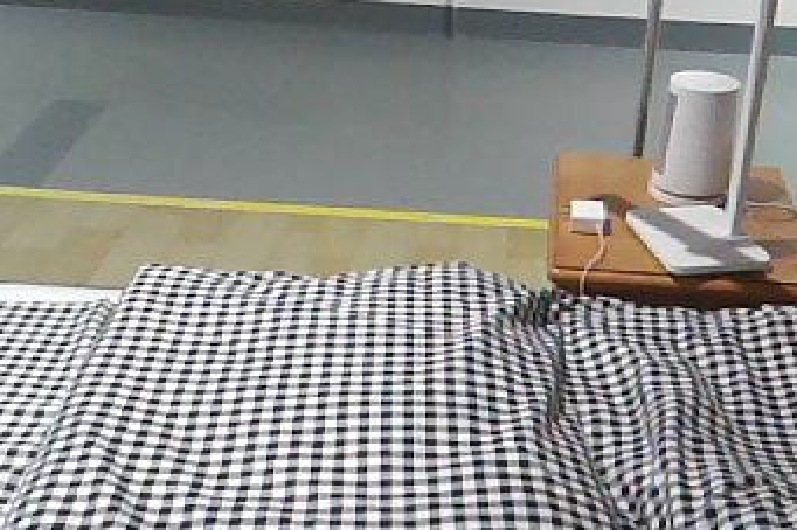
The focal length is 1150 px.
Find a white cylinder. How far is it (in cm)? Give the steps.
Pixel: (695, 159)
Endpoints: (686, 200), (711, 72)
Size in pixels = sqrt((711 - 686)^2 + (200 - 72)^2) = 130 px
Actual size: about 20.1 cm
Depth = focal length * actual size / size in pixels = 1150 * 20.1 / 130 = 177.8 cm
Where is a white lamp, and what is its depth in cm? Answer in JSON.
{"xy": [695, 236], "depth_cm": 174.4}
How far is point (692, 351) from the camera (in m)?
1.386
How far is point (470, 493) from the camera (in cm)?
101.9
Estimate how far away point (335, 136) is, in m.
3.656
